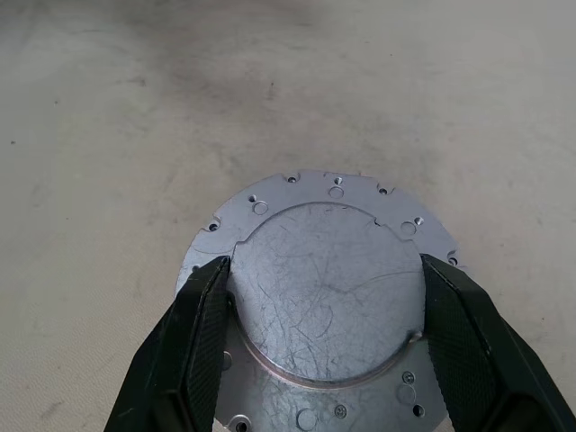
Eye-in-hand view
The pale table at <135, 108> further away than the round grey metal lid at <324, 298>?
Yes.
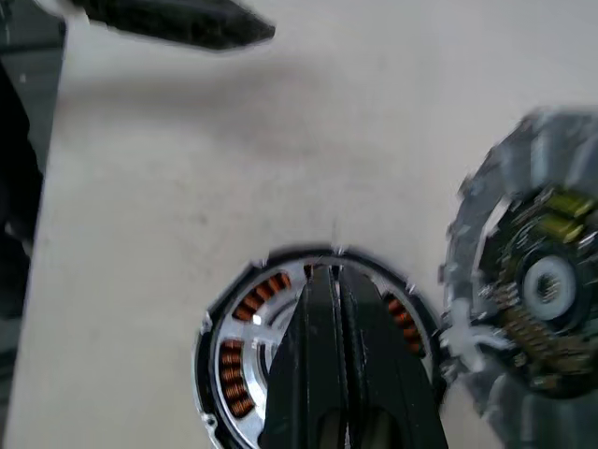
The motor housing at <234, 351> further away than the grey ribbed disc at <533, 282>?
Yes.
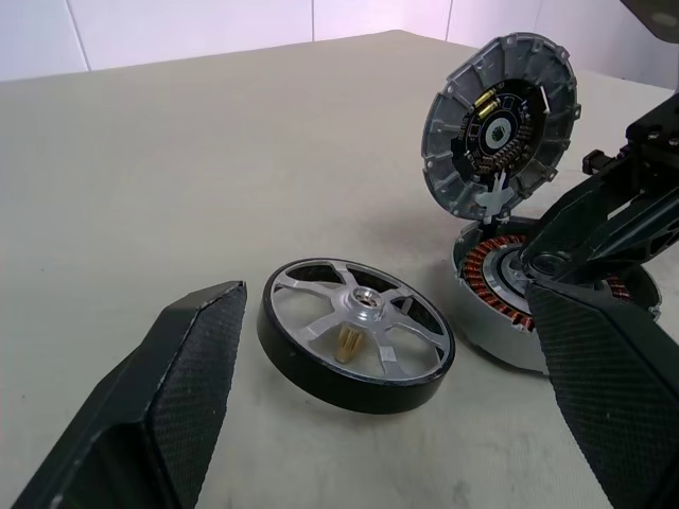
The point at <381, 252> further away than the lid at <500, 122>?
Yes.
